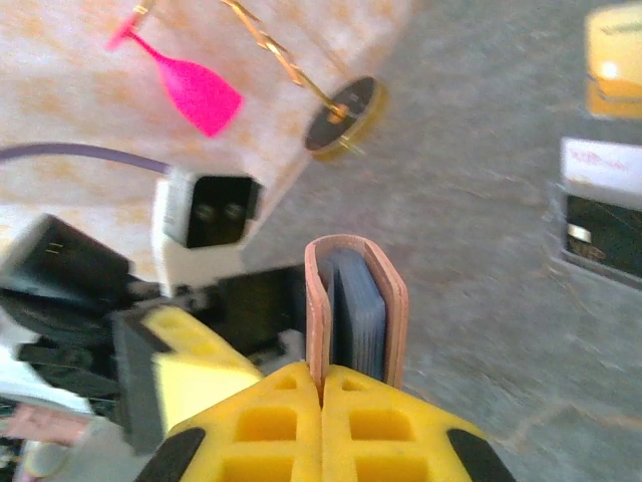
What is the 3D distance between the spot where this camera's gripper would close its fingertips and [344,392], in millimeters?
19

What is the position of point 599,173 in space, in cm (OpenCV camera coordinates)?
(16.7, -3.9, 23.6)

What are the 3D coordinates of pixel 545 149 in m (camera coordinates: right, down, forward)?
(0.192, -0.077, 0.340)

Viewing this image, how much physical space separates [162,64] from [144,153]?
0.15 metres

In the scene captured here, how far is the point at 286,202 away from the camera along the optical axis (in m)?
0.63

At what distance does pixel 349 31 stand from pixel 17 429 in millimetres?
866

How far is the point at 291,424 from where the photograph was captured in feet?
0.23

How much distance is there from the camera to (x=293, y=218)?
58.2 cm

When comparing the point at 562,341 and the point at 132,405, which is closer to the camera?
the point at 132,405

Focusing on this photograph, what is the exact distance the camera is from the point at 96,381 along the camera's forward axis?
27.7cm

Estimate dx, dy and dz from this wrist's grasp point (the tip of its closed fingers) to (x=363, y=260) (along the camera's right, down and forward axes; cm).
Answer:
(1.1, -2.9, 1.8)

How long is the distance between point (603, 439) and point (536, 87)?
0.32 metres

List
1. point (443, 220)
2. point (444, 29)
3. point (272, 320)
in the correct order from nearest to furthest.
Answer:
1. point (272, 320)
2. point (443, 220)
3. point (444, 29)

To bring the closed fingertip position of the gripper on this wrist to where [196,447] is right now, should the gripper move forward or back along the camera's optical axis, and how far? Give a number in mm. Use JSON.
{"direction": "back", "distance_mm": 35}

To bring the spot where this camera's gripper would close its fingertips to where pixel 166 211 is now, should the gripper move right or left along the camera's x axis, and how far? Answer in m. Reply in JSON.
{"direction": "left", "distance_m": 0.083}

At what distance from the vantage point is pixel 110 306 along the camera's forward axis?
0.24m

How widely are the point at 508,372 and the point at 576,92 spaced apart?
0.26 meters

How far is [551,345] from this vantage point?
25.6cm

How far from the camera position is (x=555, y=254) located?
0.29 meters

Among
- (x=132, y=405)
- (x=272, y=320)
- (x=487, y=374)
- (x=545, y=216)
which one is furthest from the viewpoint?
(x=545, y=216)

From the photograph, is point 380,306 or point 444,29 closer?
point 380,306

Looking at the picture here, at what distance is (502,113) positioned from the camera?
15.69 inches

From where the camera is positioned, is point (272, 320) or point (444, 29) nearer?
point (272, 320)

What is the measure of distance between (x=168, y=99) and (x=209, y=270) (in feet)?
1.60

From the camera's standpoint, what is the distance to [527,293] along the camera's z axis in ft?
0.94

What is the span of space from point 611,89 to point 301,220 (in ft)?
1.30

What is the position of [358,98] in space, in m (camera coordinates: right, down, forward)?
(0.051, -0.211, 0.597)
